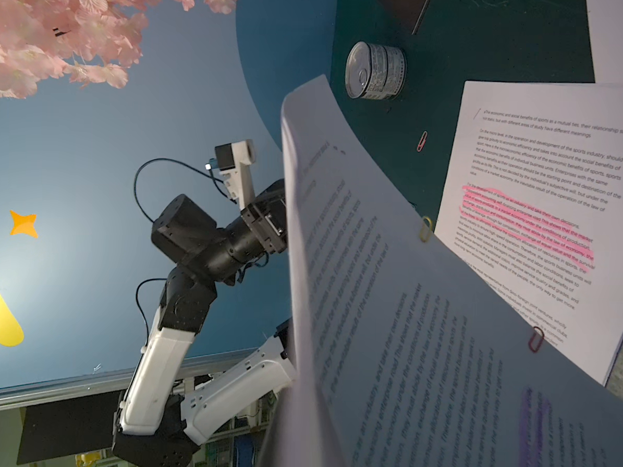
**The tin can at (377, 64): how wide, in millimetres?**
90

**Which is the far one, the page at (488, 444) or the tin can at (377, 64)?**
tin can

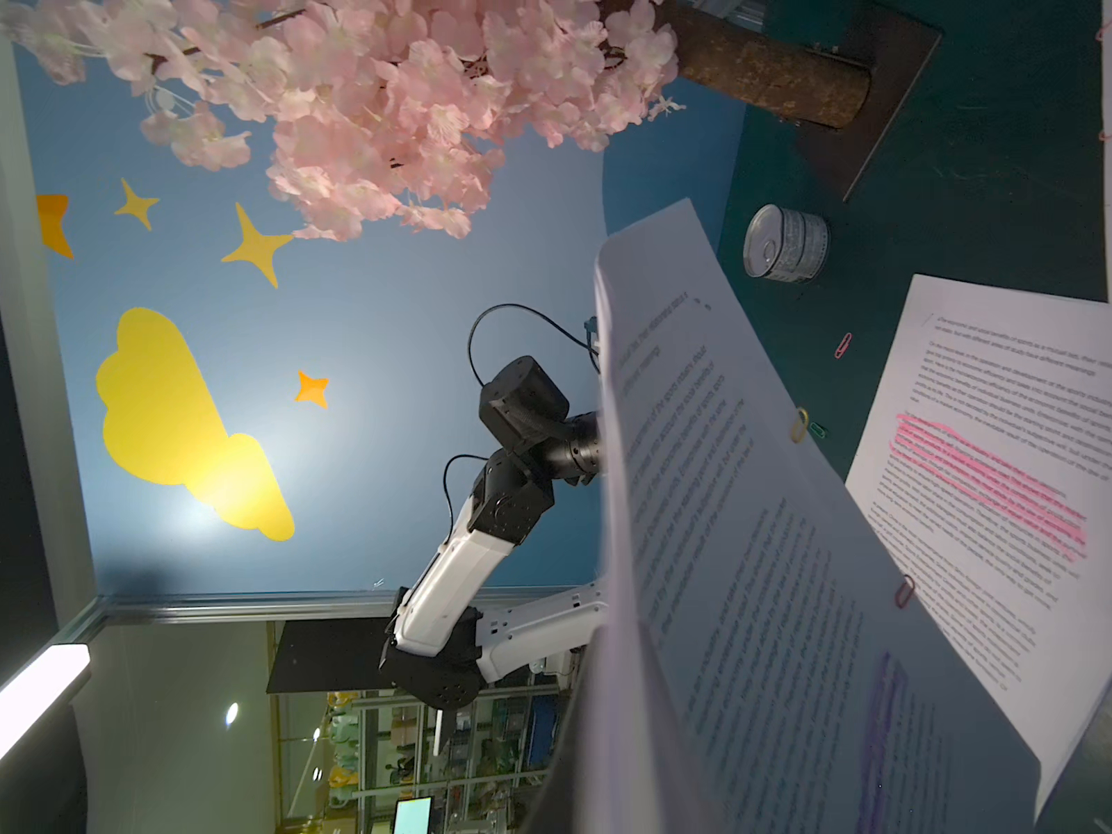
**Which is the far one, the tin can at (787, 235) or the page at (1065, 421)?**
tin can

